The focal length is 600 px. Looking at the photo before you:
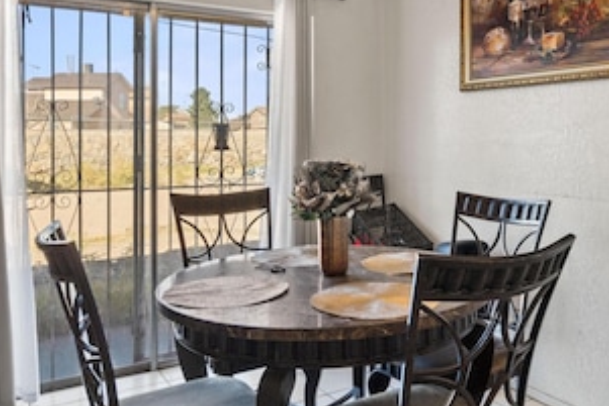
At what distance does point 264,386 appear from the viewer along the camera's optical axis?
5.61 ft

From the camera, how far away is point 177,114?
11.5 feet

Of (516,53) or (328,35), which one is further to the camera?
(328,35)

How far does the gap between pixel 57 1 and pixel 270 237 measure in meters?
1.68

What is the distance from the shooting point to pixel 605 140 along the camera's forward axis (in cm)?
247

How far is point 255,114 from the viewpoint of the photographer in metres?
3.72

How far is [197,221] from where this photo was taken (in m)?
3.64

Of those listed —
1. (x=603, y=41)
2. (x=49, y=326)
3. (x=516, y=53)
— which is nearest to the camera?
(x=603, y=41)

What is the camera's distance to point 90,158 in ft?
11.0

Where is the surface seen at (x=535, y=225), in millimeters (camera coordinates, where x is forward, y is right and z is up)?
(2491, 1001, -94)

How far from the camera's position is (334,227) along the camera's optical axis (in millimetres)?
2160

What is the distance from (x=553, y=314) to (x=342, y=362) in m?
1.61

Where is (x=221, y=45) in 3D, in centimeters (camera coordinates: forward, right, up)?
(360, -48, 96)

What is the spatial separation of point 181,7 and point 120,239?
52.9 inches

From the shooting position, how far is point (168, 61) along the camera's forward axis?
3.46 metres

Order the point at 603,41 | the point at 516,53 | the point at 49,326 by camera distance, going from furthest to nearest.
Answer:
the point at 49,326, the point at 516,53, the point at 603,41

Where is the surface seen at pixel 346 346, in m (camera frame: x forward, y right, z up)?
(1.64, 0.12, -0.38)

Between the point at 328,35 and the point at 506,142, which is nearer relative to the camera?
the point at 506,142

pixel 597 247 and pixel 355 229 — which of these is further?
pixel 355 229

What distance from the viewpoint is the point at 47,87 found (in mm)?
3248

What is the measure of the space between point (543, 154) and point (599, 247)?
528mm

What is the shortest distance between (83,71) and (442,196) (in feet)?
6.93

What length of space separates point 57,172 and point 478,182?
224 cm
